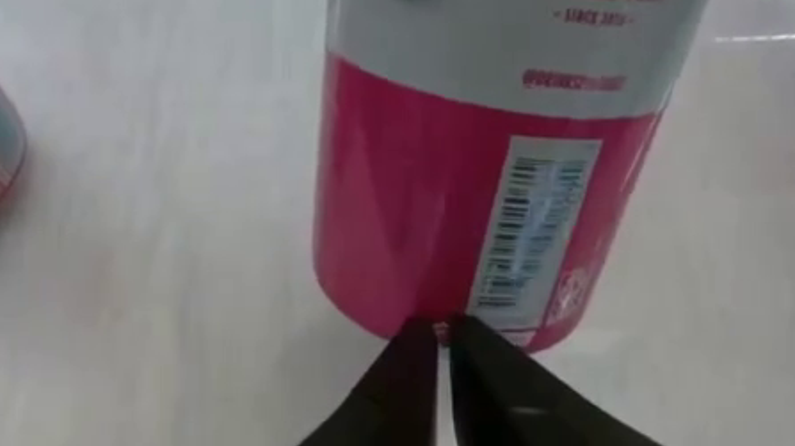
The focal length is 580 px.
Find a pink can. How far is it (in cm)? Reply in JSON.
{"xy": [504, 134], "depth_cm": 9.2}
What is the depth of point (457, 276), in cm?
10.9
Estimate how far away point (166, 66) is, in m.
0.215
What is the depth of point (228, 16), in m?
0.230
